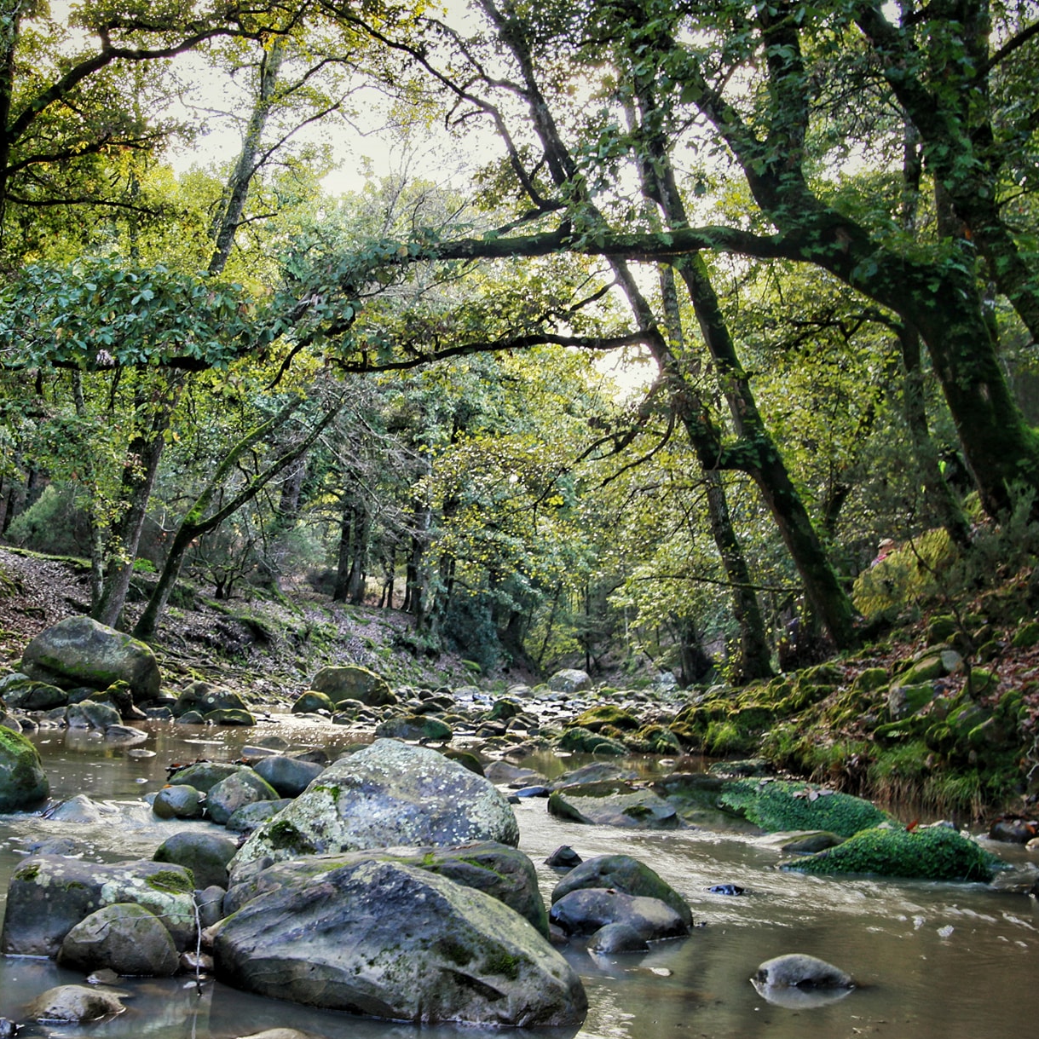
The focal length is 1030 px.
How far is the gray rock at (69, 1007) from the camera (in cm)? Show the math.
Endpoints: (25, 1007), (125, 1007)
Real span ~ 33.0 cm
Span in pixels = 125 - 25 = 100 px
Depth = focal length * real span / span in pixels = 1030 * 33.0 / 100 = 339.9 cm
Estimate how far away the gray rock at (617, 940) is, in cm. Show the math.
Endpoints: (587, 943), (647, 939)
Real span ~ 27.6 cm
Span in pixels = sqrt((647 - 587)**2 + (943 - 939)**2) = 60 px
Depth = focal length * real span / span in pixels = 1030 * 27.6 / 60 = 473.8 cm
